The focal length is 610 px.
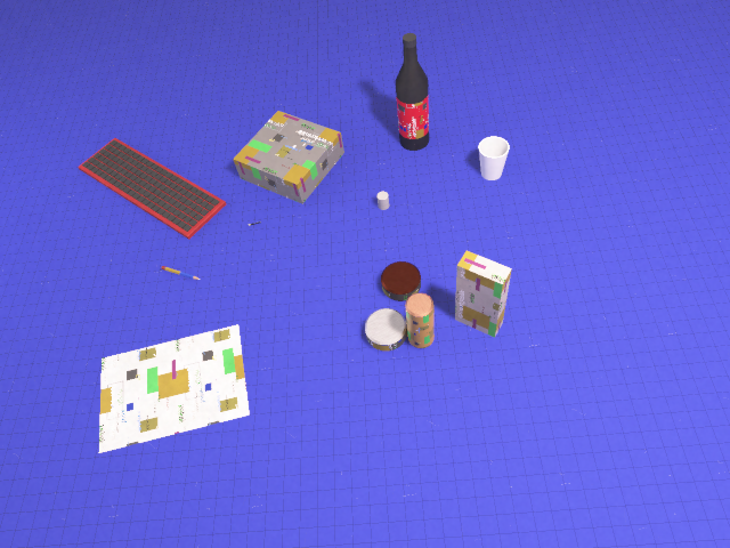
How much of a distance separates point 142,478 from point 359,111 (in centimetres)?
105.0

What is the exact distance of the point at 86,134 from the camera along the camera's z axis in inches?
67.53

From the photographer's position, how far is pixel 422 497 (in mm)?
1068

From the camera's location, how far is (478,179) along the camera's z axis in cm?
146.9

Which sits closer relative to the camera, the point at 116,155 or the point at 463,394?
the point at 463,394

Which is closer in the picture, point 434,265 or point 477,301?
point 477,301

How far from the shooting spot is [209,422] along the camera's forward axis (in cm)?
118.7

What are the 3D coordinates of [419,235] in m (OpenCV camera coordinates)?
(0.124, -0.087, 1.393)

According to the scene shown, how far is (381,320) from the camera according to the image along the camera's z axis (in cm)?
123.7

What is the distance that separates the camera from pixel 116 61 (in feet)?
6.227

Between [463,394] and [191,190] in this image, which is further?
[191,190]

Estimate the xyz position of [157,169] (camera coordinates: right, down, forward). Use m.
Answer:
(-0.537, -0.271, 1.580)

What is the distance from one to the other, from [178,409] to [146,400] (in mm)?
74

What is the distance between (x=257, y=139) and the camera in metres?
1.525

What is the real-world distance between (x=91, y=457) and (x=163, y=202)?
0.628 meters

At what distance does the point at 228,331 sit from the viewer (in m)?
1.300

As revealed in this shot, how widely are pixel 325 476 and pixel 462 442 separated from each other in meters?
0.257
